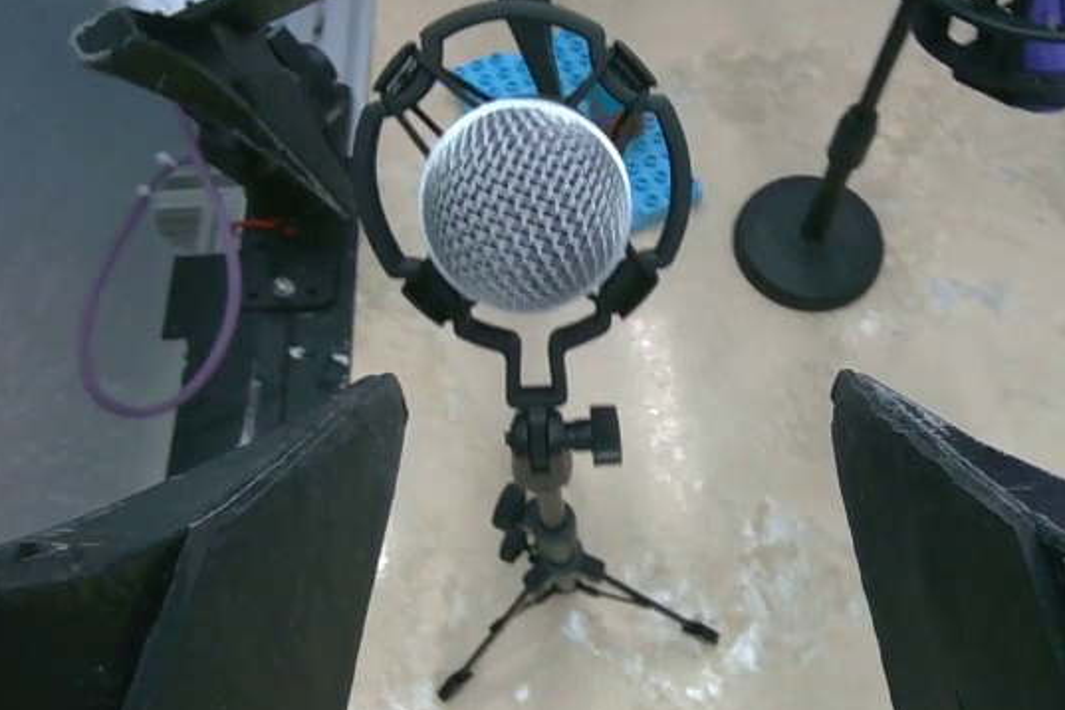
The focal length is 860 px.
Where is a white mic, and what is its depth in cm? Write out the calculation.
Pixel: (528, 177)
Endpoints: (419, 206), (631, 206)
Apparent size = 631 - 419 = 212 px
Real size: about 5.0 cm
Distance from the camera = focal length * real size / apparent size = 860 * 5.0 / 212 = 20.3 cm
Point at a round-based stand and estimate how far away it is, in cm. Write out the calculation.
Pixel: (814, 276)
Endpoints: (734, 243), (883, 243)
Apparent size = 883 - 734 = 149 px
Real size: about 10.8 cm
Distance from the camera = focal length * real size / apparent size = 860 * 10.8 / 149 = 62.3 cm
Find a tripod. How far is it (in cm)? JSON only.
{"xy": [552, 447], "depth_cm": 27.1}
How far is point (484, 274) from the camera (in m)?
0.202
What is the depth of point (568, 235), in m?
0.199
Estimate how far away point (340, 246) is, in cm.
61.8
